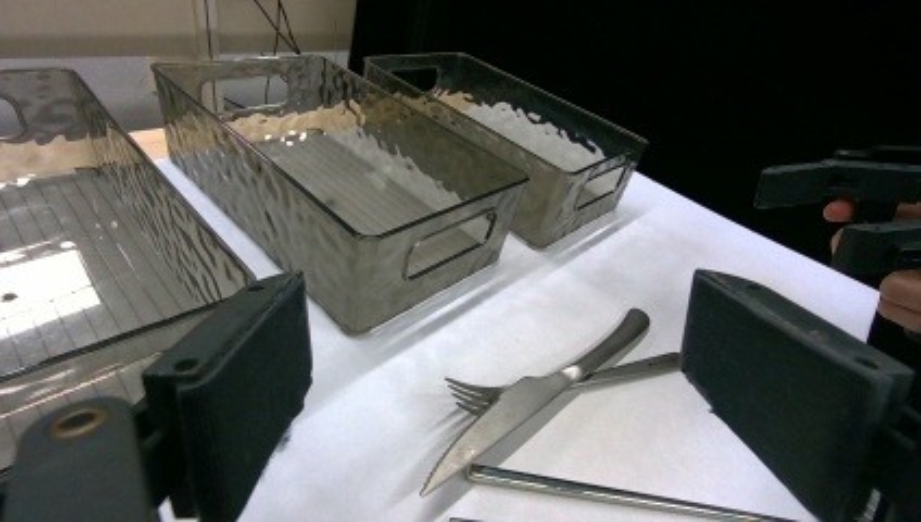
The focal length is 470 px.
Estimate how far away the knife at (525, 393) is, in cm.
25.4
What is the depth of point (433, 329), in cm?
30.4
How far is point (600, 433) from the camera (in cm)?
26.8
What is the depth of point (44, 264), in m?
0.27
